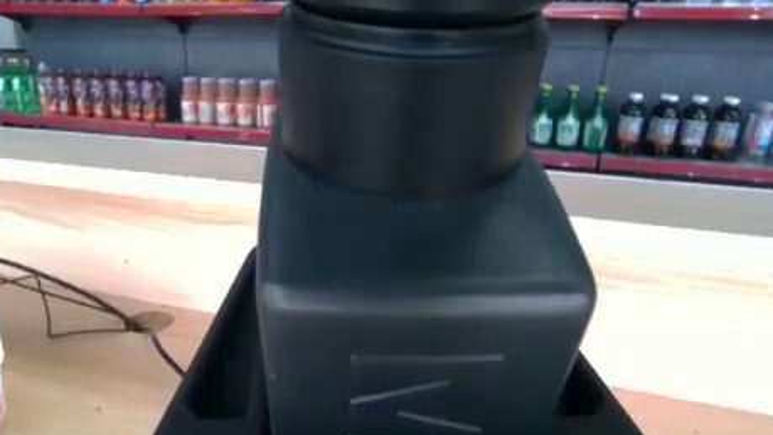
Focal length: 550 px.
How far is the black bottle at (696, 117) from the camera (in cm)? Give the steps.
Actual size ≈ 16.7 cm
Opposite edges: (689, 157), (700, 95)
Apparent size = √((700 − 689)² + (157 − 95)²) = 63 px
Distance = focal length × actual size ÷ apparent size = 550 × 16.7 ÷ 63 = 145.8 cm
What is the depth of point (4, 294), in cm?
56.3
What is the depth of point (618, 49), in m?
1.61
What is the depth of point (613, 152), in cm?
160.4
